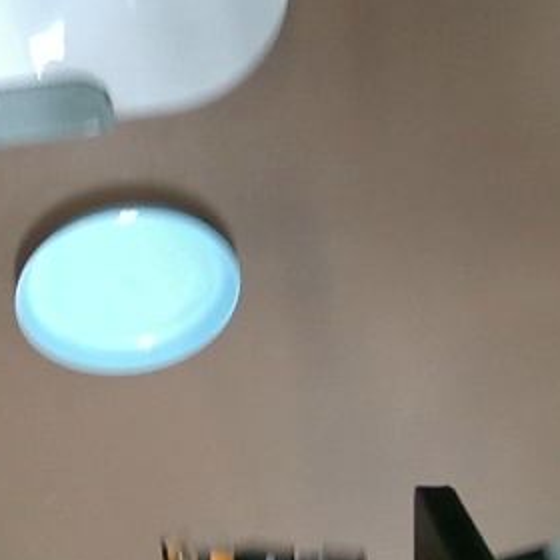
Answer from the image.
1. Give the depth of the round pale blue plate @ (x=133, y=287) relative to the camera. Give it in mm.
Close to 662 mm.
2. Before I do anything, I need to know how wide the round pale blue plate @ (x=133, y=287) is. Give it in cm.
It's about 18.7 cm across.
